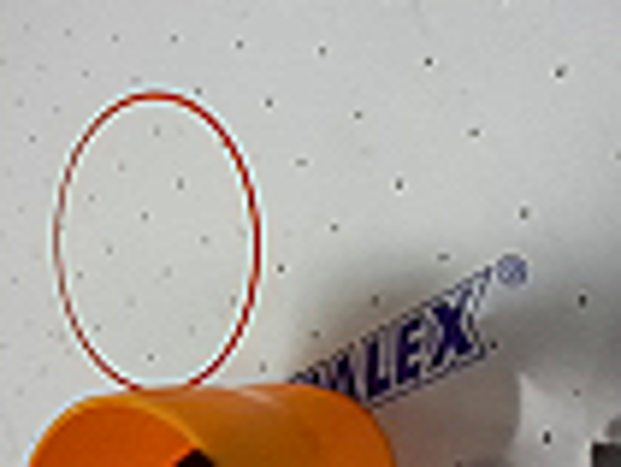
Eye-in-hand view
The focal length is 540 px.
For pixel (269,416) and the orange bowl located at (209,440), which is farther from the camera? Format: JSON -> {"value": "pixel (269,416)"}
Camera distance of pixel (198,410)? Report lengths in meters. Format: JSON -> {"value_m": 0.122}
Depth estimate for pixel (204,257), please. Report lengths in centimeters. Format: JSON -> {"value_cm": 20.6}
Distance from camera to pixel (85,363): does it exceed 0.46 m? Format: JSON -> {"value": false}
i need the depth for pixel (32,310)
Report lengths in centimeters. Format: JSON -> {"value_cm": 27.7}
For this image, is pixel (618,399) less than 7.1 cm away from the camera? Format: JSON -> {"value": false}
